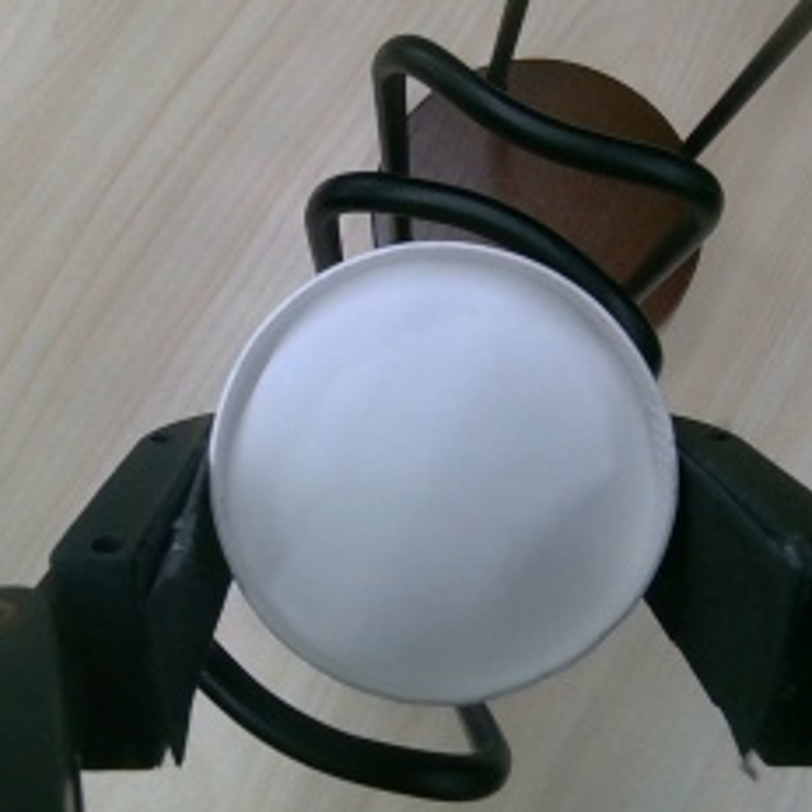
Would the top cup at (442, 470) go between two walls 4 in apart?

Yep

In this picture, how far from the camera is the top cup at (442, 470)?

8.5 cm

